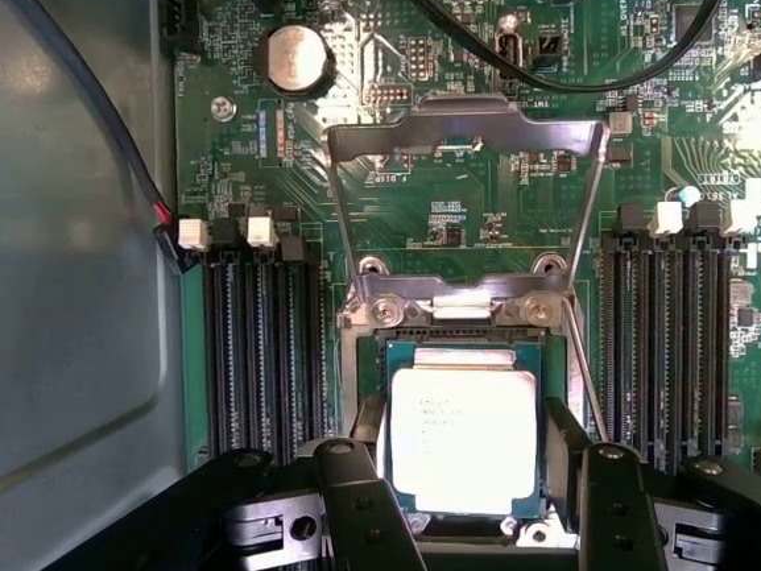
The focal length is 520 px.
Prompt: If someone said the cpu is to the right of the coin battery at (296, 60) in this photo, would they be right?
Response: yes

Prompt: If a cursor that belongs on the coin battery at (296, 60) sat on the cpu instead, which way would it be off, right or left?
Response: right

